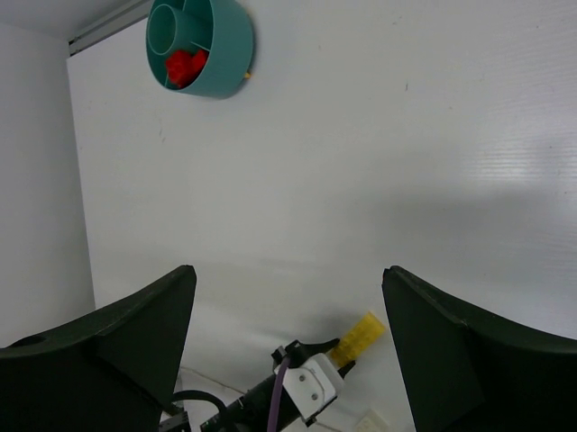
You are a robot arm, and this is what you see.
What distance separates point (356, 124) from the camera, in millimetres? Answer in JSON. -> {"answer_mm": 450}
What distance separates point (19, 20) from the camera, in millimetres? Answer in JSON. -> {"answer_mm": 798}
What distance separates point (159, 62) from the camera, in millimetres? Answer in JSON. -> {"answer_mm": 536}
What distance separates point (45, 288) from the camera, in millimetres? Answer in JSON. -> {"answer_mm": 913}
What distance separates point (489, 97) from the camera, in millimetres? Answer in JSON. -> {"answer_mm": 363}
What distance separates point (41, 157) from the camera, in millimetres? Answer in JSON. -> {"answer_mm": 896}
